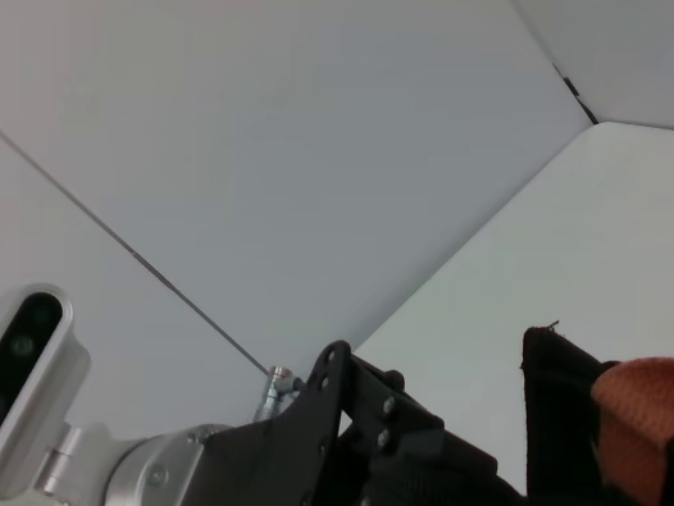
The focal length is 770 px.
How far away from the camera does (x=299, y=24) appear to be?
66.7cm

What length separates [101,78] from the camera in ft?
2.080

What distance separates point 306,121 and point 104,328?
255mm

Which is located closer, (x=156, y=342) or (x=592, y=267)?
(x=592, y=267)

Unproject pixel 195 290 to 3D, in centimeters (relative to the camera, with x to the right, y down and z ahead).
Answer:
(-12.8, 3.4, 70.6)

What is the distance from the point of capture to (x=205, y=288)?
709mm

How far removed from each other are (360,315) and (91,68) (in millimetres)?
330

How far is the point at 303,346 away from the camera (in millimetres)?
752

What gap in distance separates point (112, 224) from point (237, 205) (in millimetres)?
108

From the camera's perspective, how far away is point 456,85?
2.380 feet

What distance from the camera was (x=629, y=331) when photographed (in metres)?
0.514

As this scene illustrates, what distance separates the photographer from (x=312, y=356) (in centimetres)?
75.7

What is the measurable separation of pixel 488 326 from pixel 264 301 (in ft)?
0.713

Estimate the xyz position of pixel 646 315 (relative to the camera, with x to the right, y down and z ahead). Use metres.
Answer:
(0.206, 0.042, 0.514)

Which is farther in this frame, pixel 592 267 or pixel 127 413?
pixel 127 413

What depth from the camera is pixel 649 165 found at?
2.104 feet

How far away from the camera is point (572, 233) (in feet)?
2.113

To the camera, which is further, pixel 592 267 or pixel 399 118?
pixel 399 118

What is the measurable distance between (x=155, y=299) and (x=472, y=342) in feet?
0.923

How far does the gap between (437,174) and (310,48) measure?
0.562ft

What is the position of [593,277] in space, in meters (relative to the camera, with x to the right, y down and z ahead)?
(0.193, 0.018, 0.581)
